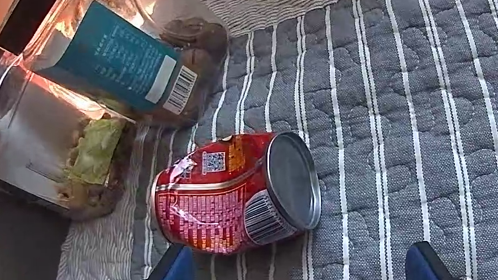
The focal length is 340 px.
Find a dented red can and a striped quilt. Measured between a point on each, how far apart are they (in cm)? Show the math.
Dented red can: at (236, 192), depth ≈ 15.9 cm
Striped quilt: at (492, 113), depth ≈ 15.9 cm
Difference in the image plane ≈ 13.8 cm
Depth difference = 15.9 - 15.9 = 0.0 cm
Straight-line distance = sqrt(difference in the image plane^2 + depth difference^2) = sqrt(13.8^2 + 0.0^2) = 13.8 cm
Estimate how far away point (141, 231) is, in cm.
23.6
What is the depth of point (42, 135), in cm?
23.1
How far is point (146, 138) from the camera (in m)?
0.266
